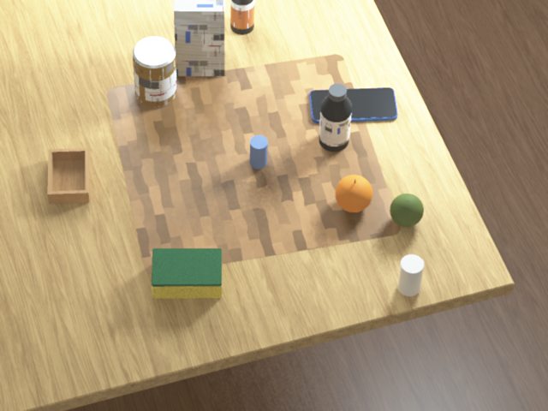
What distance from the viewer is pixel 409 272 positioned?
110.23 inches

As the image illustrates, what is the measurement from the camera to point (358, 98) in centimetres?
309.9

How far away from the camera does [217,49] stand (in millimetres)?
3077

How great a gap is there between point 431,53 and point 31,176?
4.312 ft

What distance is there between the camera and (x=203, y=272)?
282.1cm

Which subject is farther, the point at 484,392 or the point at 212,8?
the point at 484,392

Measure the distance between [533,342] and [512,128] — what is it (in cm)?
56.4

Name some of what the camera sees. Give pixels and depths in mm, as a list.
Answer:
- tray (68,175): 2984 mm

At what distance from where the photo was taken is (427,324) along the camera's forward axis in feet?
11.637

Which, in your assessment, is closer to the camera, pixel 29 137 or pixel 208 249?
pixel 208 249

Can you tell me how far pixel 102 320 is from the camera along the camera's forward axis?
9.213 ft

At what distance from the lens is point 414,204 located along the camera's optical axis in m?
2.899

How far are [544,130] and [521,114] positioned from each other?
0.217ft

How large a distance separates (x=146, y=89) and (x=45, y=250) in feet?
1.159

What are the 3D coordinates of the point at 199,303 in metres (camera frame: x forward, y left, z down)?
(2.833, 0.121, 0.158)

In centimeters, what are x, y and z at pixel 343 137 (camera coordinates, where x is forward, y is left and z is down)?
(300.9, -12.0, -11.7)

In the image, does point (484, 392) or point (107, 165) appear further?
point (484, 392)

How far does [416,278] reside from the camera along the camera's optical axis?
2813mm
